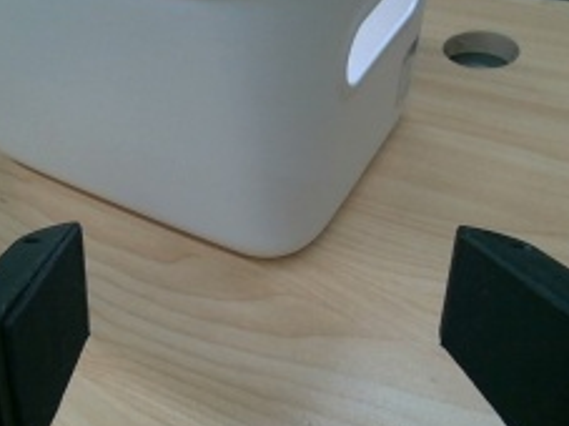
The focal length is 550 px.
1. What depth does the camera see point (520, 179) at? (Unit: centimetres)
Somewhere near 31.4 centimetres.
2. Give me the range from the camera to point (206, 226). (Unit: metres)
Maybe 0.270 metres.
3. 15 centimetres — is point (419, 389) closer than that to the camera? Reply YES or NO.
NO.
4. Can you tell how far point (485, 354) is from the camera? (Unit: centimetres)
It's about 9.0 centimetres away.
